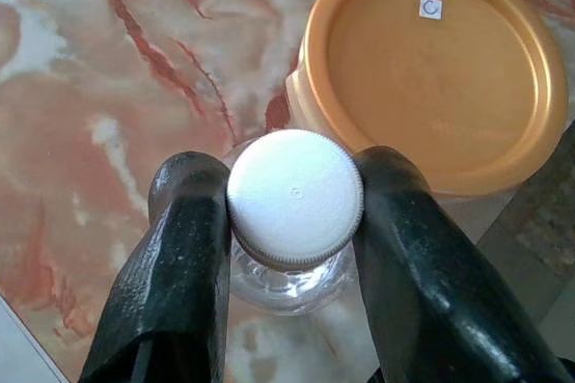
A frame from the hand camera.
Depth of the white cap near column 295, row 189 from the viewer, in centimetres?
8.6

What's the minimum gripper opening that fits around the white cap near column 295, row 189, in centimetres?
2.7

